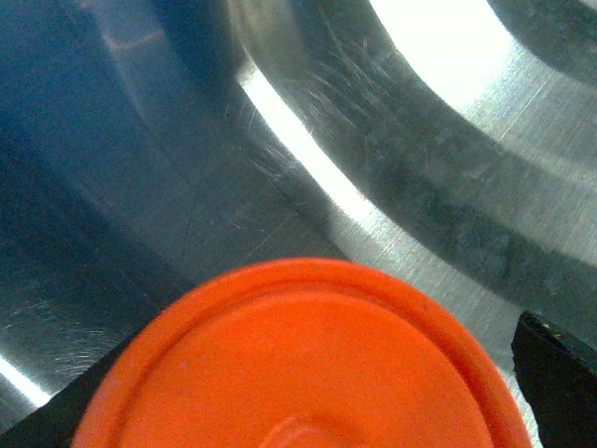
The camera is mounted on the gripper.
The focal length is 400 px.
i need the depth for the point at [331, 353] It's 6.2 centimeters away.
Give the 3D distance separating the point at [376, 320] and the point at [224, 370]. My estimate is 2.5 centimeters.
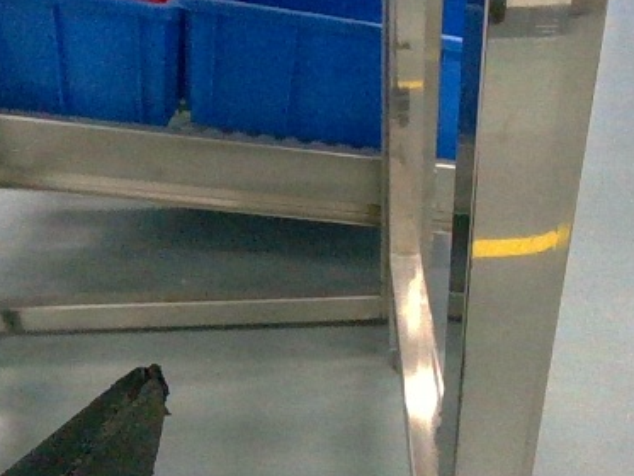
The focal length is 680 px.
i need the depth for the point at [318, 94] It's 90.6 centimeters away.
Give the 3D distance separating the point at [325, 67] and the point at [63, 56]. My estimate is 32.9 centimeters.
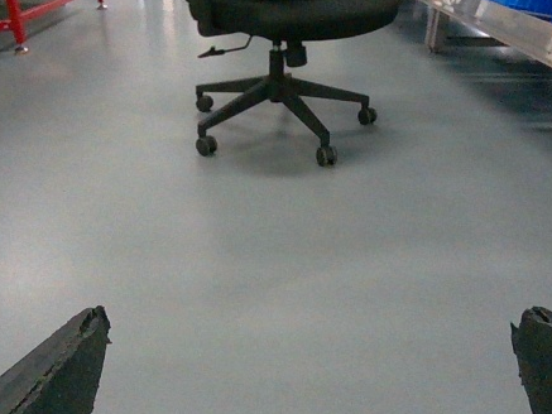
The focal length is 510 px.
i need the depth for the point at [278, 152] It's 157.0 centimeters away.
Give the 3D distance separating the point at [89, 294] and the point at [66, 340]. My estimate is 96.6 centimeters.
